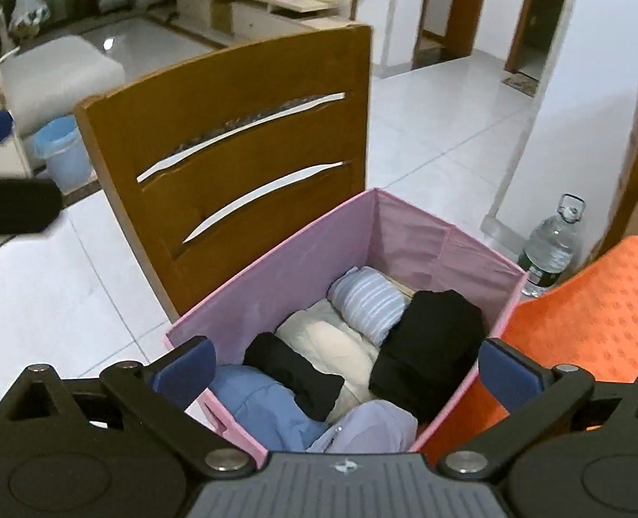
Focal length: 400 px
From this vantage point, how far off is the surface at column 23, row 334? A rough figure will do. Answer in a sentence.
In camera coordinates, the surface at column 23, row 334 has a depth of 46 inches.
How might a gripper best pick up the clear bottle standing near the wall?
By the loop handle on top
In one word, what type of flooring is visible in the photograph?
Tile
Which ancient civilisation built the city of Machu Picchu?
Machu Picchu was built by the Inca civilisation.
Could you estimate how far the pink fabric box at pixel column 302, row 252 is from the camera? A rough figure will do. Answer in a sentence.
The distance between the lens and the pink fabric box at pixel column 302, row 252 is 24 inches.
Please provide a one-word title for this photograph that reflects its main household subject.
Laundry
